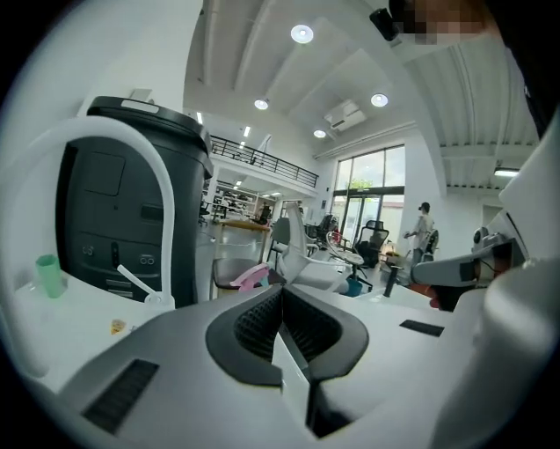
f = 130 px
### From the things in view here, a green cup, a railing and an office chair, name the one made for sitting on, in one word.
Chair

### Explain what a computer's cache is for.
A cache keeps recently or often used data close at hand so the computer can get to it faster.

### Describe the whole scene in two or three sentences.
A dark gripper sits at the bottom centre, with a white surface around it and a small green cup at the left. A big black container and a curved white tube stand on the left side. Behind them is a bright, high-ceilinged room with chairs, tall windows, an upper-level railing and a person standing at the right.

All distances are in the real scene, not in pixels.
### For the log: distance between the spot at (x=294, y=191) and the spot at (x=323, y=221)?
2.09 m

### how far the spot at (x=231, y=160) from the spot at (x=324, y=172)
4.49 m

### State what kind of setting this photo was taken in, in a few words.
An indoor workshop or office space

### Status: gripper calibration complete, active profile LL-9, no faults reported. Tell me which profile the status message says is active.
LL-9

